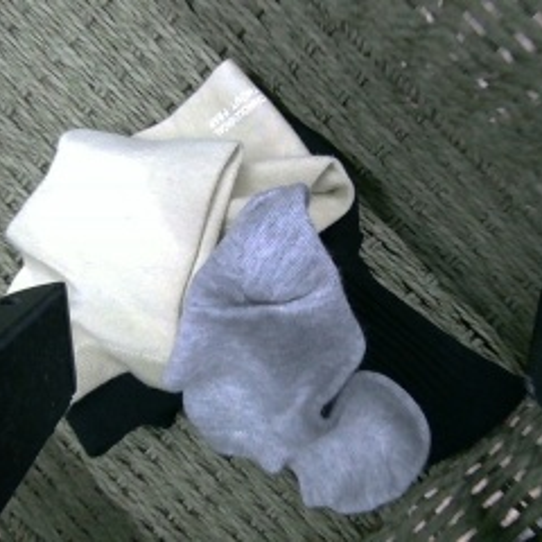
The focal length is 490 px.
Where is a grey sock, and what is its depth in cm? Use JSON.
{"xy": [269, 346], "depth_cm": 13.9}
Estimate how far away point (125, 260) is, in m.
0.172
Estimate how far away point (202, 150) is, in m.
0.165
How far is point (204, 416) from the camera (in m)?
0.180
